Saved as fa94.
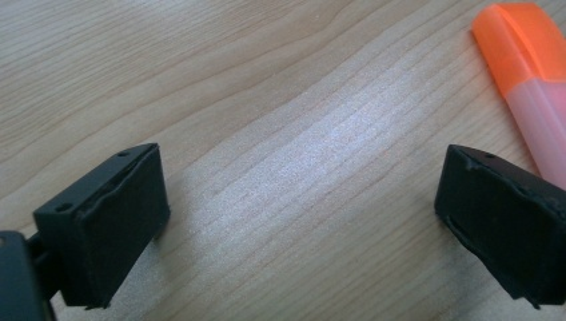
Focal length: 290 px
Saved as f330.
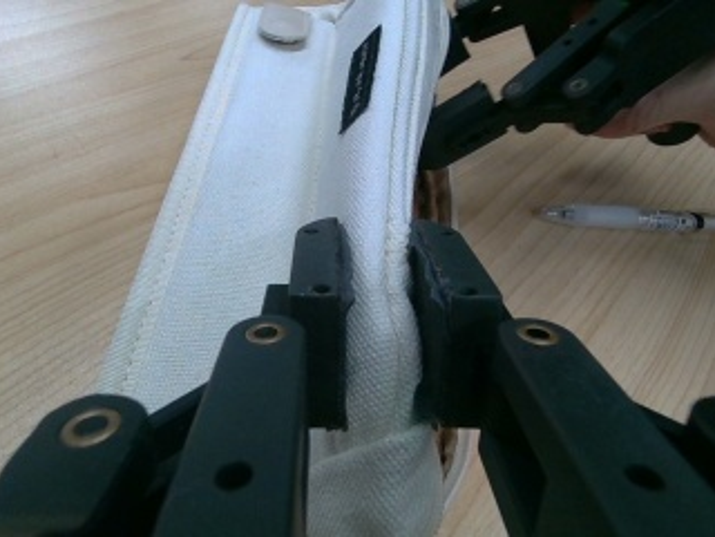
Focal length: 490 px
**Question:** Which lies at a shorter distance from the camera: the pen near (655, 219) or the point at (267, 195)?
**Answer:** point at (267, 195)

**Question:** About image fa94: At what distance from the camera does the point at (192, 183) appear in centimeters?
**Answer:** 10.2

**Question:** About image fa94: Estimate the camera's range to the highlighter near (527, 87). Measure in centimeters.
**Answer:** 10.5

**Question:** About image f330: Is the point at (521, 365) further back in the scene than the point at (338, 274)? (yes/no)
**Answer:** no

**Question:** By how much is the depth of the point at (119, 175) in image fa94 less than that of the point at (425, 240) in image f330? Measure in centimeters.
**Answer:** 3.8

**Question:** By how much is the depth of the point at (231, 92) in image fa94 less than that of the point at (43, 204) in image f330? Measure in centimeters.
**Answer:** 6.5

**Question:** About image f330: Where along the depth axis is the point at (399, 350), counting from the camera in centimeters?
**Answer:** 9.5

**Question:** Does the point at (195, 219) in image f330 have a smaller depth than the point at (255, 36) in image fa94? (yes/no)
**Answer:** no

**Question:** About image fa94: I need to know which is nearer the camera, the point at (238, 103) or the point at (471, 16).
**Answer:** point at (238, 103)

